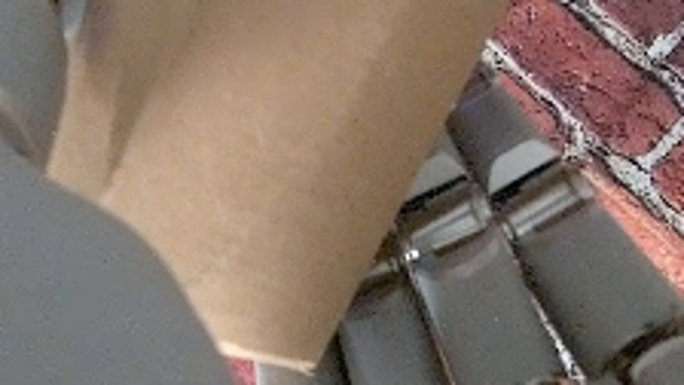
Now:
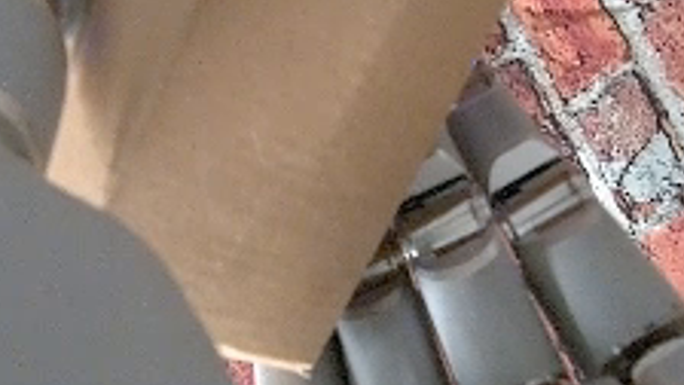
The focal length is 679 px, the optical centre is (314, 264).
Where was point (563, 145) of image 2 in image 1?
hidden
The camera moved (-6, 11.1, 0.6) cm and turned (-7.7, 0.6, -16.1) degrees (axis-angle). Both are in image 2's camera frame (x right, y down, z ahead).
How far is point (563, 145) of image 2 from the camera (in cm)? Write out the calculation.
Same point in image 1: hidden, so can't triangulate
Estimated depth ≈ 51.3 cm
